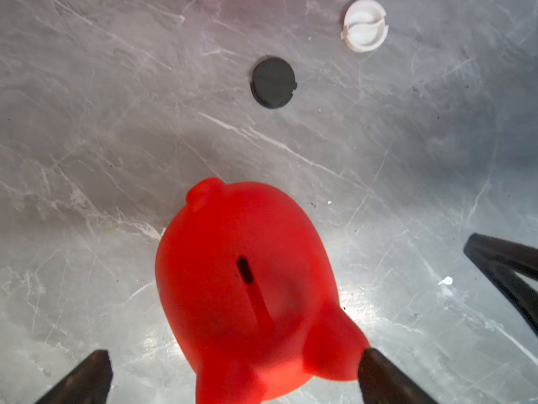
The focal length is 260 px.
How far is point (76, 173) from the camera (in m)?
0.20
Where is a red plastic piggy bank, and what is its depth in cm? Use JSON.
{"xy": [264, 331], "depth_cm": 11.2}
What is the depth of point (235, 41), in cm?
20.1
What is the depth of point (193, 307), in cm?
11.9
